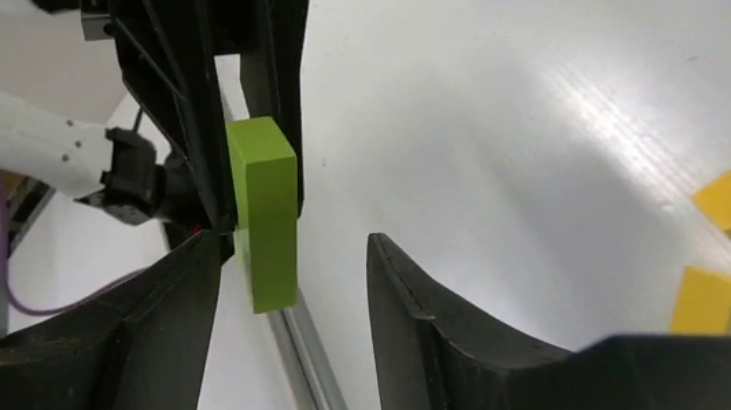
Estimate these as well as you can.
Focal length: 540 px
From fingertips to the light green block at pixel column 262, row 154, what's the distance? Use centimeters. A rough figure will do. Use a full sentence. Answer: The light green block at pixel column 262, row 154 sits 3 cm from the gripper's fingertips.
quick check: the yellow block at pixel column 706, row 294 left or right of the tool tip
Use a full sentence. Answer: In this image, the yellow block at pixel column 706, row 294 sits on the gripper's right.
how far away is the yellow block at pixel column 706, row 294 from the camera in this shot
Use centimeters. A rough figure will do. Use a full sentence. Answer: The camera sees the yellow block at pixel column 706, row 294 at a depth of 29 cm.
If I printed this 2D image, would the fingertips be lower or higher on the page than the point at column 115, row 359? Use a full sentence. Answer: The fingertips are higher in the 2D image.
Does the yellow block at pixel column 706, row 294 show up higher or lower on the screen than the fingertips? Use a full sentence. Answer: In the photo, the yellow block at pixel column 706, row 294 appears lower than the fingertips.
